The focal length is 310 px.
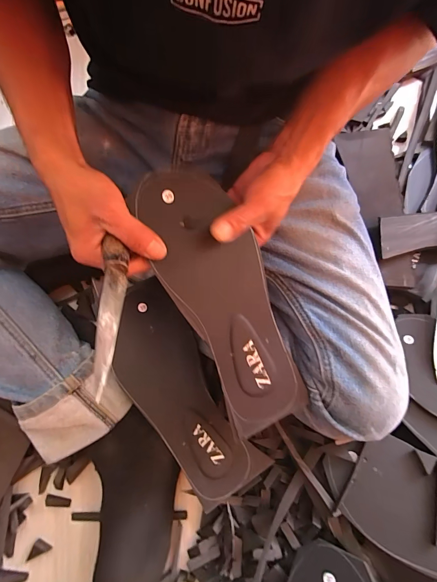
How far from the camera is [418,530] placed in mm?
303

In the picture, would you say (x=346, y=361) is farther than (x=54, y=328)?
No

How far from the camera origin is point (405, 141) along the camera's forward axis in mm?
522

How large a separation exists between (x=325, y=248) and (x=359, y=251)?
4.0 centimetres

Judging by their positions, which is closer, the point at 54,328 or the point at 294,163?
the point at 294,163

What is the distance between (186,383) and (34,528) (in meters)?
0.26

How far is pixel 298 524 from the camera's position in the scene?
0.35m

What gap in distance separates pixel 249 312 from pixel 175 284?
0.08m

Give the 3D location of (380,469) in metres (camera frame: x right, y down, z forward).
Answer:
(0.174, 0.192, 0.336)

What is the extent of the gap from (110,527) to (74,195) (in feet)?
1.11

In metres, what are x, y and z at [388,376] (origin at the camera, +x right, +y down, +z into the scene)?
(0.158, 0.080, 0.290)

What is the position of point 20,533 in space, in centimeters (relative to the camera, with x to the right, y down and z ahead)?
(-24.2, 29.6, 38.1)

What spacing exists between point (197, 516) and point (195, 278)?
29.8cm

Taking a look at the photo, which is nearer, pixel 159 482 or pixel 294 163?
pixel 294 163

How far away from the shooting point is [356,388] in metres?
0.29

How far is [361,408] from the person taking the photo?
0.931 feet

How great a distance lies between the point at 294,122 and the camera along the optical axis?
1.021 ft

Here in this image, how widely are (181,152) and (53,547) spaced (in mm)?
488

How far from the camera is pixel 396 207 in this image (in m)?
0.44

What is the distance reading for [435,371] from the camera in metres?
0.37

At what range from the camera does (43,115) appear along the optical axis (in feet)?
0.89
